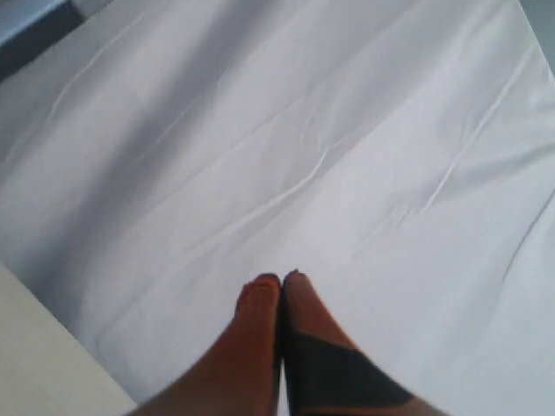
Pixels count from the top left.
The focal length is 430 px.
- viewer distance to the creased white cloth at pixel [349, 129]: 29in
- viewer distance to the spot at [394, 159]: 30in
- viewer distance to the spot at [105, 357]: 29in
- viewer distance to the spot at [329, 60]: 28in
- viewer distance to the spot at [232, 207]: 29in
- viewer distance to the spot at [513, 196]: 32in
